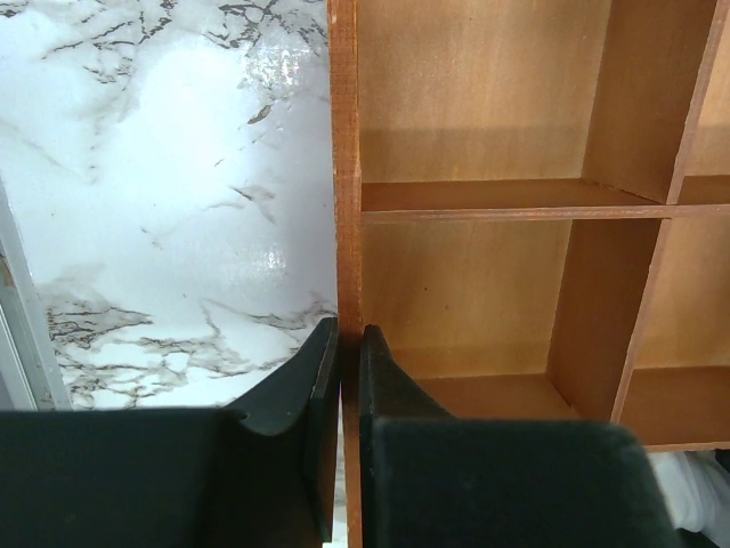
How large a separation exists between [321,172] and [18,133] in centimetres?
10.0

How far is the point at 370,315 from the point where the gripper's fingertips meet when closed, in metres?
0.023

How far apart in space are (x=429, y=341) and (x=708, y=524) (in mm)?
131

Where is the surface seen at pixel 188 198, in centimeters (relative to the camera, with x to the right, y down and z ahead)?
(-6.3, -2.9, 15.8)

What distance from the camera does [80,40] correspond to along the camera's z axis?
0.450 feet

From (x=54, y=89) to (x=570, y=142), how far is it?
0.169m

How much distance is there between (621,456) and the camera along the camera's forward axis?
0.033 m

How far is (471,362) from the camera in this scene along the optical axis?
0.180 meters

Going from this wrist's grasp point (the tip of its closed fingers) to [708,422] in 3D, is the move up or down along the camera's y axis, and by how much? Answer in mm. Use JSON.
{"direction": "down", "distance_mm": 33}

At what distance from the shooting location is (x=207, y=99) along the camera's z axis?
0.478ft

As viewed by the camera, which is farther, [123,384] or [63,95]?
[123,384]

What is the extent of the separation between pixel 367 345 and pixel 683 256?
13.3 centimetres

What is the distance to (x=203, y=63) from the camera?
0.141 meters

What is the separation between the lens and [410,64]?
0.137 m

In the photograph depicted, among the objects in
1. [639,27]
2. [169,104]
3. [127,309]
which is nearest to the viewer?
[639,27]

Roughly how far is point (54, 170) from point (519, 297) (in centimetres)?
17.2

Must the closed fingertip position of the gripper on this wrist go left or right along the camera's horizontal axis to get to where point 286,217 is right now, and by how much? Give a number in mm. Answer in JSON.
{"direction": "left", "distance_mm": 23}

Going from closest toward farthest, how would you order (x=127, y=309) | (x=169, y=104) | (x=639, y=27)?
(x=639, y=27) < (x=169, y=104) < (x=127, y=309)

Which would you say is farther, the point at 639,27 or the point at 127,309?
the point at 127,309

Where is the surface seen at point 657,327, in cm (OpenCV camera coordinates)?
(11.7, 1.9, 17.9)

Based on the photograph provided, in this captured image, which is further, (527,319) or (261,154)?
(527,319)

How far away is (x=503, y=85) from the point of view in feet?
0.460

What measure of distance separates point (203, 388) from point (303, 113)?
4.72 inches

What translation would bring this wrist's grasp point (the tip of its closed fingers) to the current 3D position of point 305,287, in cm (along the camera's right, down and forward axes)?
(-1.8, -1.6, 2.4)

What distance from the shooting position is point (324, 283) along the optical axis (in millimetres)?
173

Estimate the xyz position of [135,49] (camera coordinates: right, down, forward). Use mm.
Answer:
(-73, -72, 139)

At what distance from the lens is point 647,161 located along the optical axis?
124 millimetres
